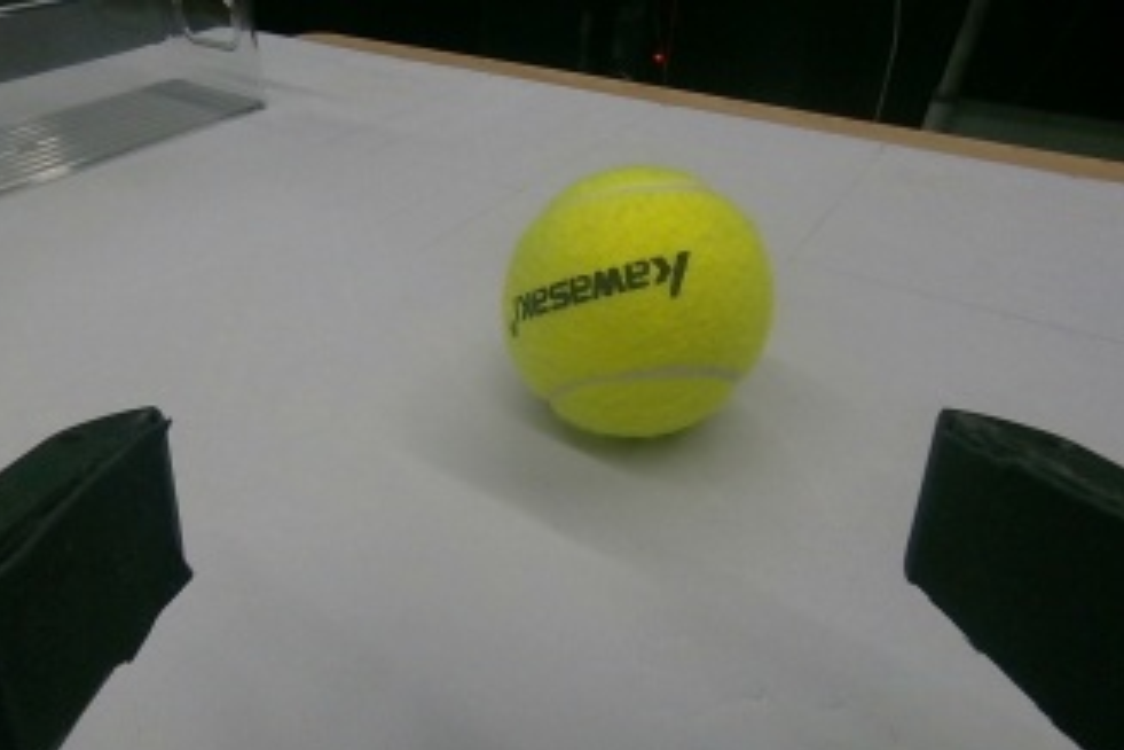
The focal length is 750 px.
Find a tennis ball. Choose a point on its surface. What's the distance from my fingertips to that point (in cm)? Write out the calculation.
Where the fingertips would meet: pixel (539, 456), depth ≈ 11.2 cm
Tennis ball: pixel (641, 287), depth ≈ 15.8 cm
Forward = object depth - fingertip depth = 15.8 - 11.2 = 4.6 cm
Right of the fingertips ≈ 2.5 cm
Down from the fingertips ≈ -3.3 cm
Total distance = √(forward² + right² + down²) = √(4.6² + 2.5² + (-3.3)²) = 6.2 cm
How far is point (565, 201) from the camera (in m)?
0.175
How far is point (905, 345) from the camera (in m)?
0.230
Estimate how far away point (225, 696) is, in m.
0.142
